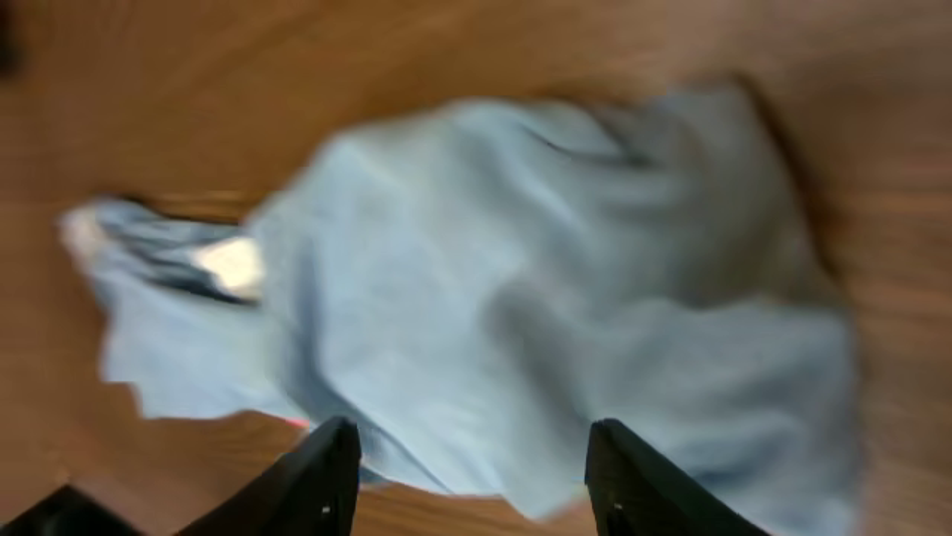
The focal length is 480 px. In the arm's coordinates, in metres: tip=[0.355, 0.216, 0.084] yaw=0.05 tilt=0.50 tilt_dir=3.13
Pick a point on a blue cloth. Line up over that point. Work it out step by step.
Blue cloth: at (537, 298)
Going straight down, the gripper lands at: (582, 297)
Error right in the picture ≈ -0.014 m
Error up in the picture ≈ -0.002 m
Picture right, in the arm's axes = (cos(yaw), sin(yaw)) = (cos(0.05), sin(0.05)) = (0.999, 0.050)
Picture up, in the arm's axes = (-sin(yaw), cos(yaw)) = (-0.050, 0.999)
Move = error right × picture right + error up × picture up = -0.014 × (0.999, 0.050) + (-0.002) × (-0.050, 0.999) = (-0.014, -0.003) m
Target = tip + move = (0.355, 0.216) + (-0.014, -0.003) = (0.341, 0.213) m
Distance to move = √((-0.014)² + (-0.003)²) = 0.014 m
Already lined up (within 0.02 m)? 0.014 < 0.02, so yes
